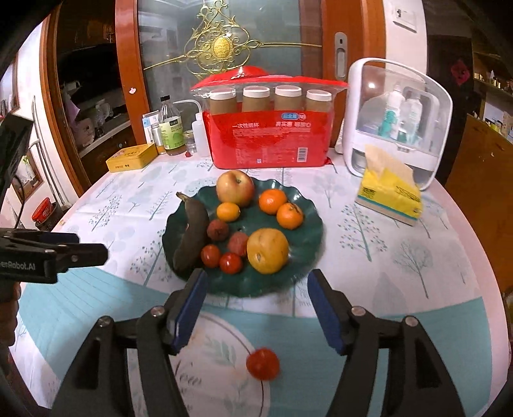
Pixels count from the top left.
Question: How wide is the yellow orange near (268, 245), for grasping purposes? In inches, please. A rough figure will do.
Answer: 2

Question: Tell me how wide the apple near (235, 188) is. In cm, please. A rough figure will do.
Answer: 7

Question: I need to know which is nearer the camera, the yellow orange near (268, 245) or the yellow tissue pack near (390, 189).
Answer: yellow orange

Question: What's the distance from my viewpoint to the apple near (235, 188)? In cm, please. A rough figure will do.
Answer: 31

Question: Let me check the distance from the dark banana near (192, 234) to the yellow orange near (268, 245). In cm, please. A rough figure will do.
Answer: 11

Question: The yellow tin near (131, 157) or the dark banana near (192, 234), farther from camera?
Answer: yellow tin

